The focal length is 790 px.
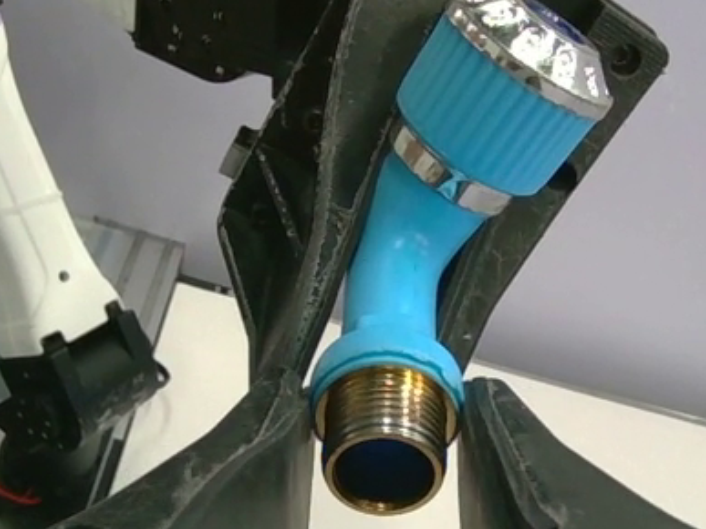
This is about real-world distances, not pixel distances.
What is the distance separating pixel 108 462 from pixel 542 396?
0.445m

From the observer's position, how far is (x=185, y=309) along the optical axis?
75.1 cm

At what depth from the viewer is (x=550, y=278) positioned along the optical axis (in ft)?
2.646

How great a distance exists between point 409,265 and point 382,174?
0.024 metres

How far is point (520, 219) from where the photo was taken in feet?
0.608

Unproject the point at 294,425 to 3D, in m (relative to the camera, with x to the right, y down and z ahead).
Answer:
(-0.008, 0.023, 0.114)

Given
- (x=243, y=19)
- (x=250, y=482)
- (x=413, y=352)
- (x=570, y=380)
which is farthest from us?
(x=570, y=380)

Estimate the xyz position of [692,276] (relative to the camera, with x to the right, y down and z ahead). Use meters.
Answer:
(0.354, 0.012, 0.799)

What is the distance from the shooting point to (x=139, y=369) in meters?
0.515

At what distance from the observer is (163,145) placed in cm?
73.8

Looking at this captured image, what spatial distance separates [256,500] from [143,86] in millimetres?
665

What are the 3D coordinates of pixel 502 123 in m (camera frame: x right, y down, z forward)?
(0.029, -0.027, 0.149)

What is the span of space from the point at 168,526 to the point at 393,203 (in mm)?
100

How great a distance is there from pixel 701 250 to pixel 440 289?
0.690 meters

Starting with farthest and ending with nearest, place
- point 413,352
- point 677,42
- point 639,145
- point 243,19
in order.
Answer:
point 639,145
point 677,42
point 243,19
point 413,352

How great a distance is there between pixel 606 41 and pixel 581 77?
4.7 cm

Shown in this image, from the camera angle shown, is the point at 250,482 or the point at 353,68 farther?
the point at 353,68

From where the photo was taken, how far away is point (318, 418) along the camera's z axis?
0.133m

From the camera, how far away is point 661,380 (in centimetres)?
88.9

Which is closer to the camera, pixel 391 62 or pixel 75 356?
pixel 391 62

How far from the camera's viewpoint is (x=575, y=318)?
839 mm

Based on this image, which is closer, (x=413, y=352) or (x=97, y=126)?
(x=413, y=352)

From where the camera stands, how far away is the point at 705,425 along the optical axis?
2.910ft
